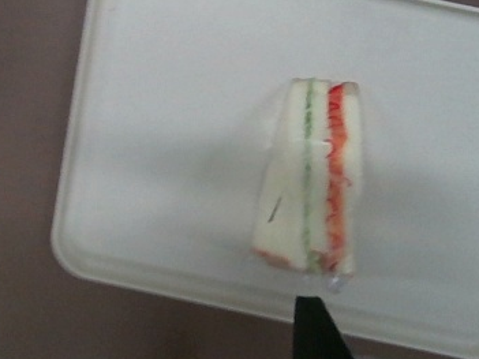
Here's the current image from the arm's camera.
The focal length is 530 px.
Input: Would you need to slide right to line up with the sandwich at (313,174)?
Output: Yes.
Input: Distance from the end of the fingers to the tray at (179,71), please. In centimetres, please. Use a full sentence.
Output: The separation between the fingertips and the tray at (179,71) measures 25.6 centimetres.
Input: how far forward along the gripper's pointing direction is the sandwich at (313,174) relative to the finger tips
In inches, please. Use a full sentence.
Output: The forward distance from the fingertips along the gripper's pointing direction to the sandwich at (313,174) is 9.6 inches.
